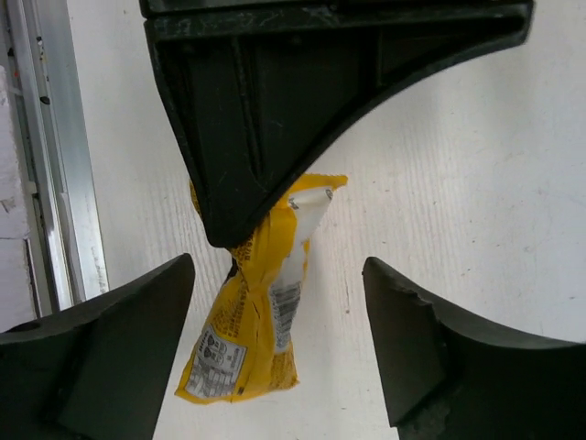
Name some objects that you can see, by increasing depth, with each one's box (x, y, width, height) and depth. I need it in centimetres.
- yellow snack wrapper: [176, 174, 171, 230]; 15.5 cm
- silver metal rail: [6, 0, 102, 310]; 23.6 cm

